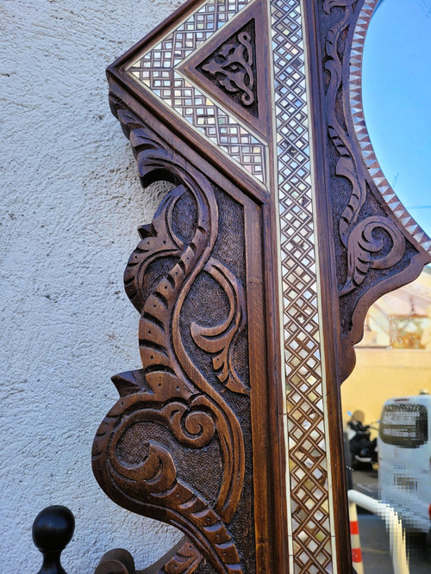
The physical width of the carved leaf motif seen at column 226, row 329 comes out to 5.4 cm.
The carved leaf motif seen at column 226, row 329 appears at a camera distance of 71.7 cm.
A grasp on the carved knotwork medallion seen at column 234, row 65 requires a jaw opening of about 6.6 cm.
